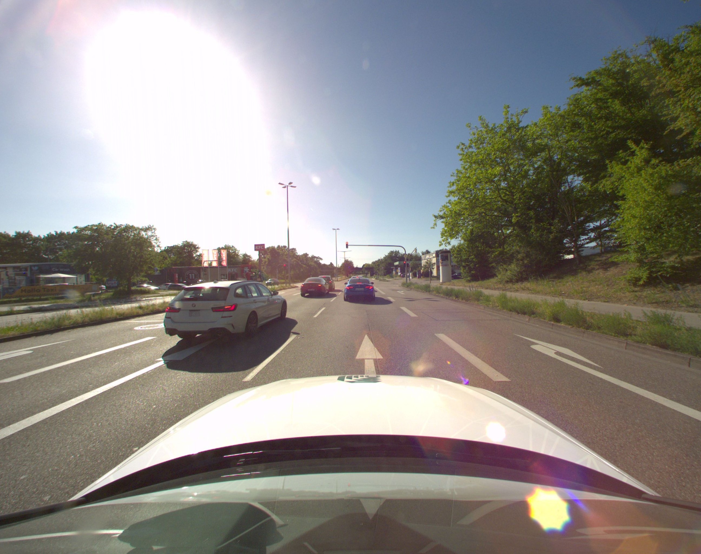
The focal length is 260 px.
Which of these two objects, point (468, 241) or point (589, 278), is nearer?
point (589, 278)

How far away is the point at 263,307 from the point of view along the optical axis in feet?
24.6

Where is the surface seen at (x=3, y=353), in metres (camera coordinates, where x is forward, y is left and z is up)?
(5.75, 7.73, -1.68)

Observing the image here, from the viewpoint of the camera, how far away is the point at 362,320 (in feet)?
29.3

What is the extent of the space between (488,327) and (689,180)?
32.7 ft

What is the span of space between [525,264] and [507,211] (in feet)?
24.3

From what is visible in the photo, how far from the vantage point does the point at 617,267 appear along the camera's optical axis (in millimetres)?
13168

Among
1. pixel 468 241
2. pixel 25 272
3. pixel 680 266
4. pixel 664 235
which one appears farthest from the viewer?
pixel 25 272

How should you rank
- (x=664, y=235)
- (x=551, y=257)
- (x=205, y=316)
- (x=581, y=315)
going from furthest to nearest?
(x=551, y=257), (x=664, y=235), (x=581, y=315), (x=205, y=316)

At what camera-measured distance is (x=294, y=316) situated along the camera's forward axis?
1005 centimetres

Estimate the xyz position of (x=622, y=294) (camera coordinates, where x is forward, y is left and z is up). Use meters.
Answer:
(10.31, -10.51, -0.76)

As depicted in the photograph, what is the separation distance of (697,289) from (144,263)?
140 ft

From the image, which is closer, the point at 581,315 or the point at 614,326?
the point at 614,326

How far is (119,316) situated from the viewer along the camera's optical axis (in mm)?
10088

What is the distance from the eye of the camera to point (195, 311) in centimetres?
561

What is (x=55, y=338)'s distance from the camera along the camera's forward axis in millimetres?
7157

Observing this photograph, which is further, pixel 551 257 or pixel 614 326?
pixel 551 257

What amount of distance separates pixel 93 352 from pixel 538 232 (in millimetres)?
22881

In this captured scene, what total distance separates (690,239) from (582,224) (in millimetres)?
10601

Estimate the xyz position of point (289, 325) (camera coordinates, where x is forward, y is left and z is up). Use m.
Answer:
(8.25, 2.06, -1.56)

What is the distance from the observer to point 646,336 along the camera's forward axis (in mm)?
5048

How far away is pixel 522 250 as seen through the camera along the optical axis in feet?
59.7

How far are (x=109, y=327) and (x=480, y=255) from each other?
81.8ft
